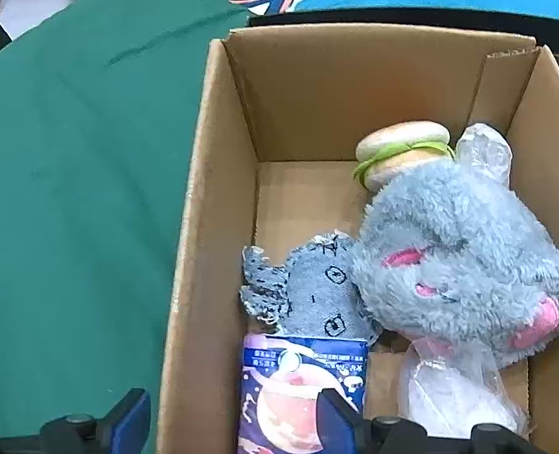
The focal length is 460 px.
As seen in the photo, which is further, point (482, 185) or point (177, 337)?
point (482, 185)

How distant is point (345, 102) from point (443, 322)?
0.371ft

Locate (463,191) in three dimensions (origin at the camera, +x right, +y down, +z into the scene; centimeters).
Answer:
(6.5, -1.4, 15.4)

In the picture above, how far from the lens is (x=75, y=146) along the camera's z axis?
1.013ft

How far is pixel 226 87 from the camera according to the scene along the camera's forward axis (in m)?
0.182

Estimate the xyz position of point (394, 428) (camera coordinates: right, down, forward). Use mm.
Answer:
(26, 43, 92)

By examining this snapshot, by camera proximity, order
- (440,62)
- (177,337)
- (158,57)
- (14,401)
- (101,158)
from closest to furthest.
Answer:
(177,337), (440,62), (14,401), (101,158), (158,57)

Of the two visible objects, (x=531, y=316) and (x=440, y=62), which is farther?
(x=440, y=62)

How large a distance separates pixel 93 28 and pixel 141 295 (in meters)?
0.283

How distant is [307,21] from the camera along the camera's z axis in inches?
11.35

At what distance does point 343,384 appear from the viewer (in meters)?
0.163

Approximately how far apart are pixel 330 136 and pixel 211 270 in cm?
10.9

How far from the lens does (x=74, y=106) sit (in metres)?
0.331

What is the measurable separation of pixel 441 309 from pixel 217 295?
76 millimetres

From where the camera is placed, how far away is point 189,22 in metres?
0.352

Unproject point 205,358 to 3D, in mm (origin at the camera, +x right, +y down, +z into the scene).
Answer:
(-23, 42, 142)

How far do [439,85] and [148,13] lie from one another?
11.33 inches

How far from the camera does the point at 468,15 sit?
267 millimetres

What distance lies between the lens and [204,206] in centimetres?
14.8

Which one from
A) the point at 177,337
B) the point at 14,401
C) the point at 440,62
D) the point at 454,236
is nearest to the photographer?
the point at 177,337

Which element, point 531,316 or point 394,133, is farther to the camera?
point 394,133

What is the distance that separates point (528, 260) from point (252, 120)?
0.465 ft

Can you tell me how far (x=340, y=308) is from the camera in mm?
189
